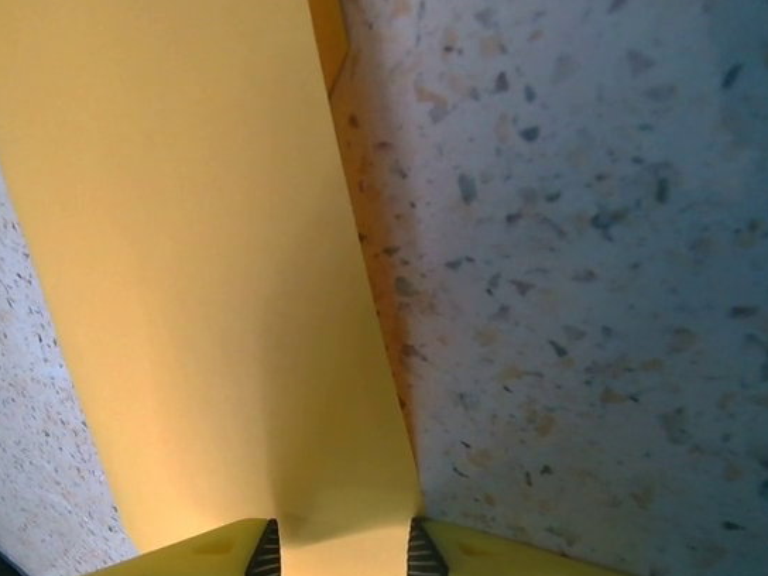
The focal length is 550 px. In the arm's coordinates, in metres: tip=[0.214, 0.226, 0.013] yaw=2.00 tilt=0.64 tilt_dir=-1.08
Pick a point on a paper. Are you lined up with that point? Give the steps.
Paper: at (160, 126)
Spot straight below the gripper: (360, 528)
Error right in the image ≈ -0.038 m
Error up in the image ≈ 0.064 m
Image right, in the arm's axes = (cos(yaw), sin(yaw)) = (cos(2.00), sin(2.00)) = (-0.416, 0.909)
Image up, in the arm's axes = (-sin(yaw), cos(yaw)) = (-0.909, -0.416)
Move = error right × image right + error up × image up = -0.038 × (-0.416, 0.909) + 0.064 × (-0.909, -0.416) = (-0.042, -0.061) m
Target = tip + move = (0.214, 0.226) + (-0.042, -0.061) = (0.172, 0.165) m
Length of the move = √((-0.042)² + (-0.061)²) = 0.074 m
Lined up (within 0.02 m)? 0.074 ≥ 0.02, so no
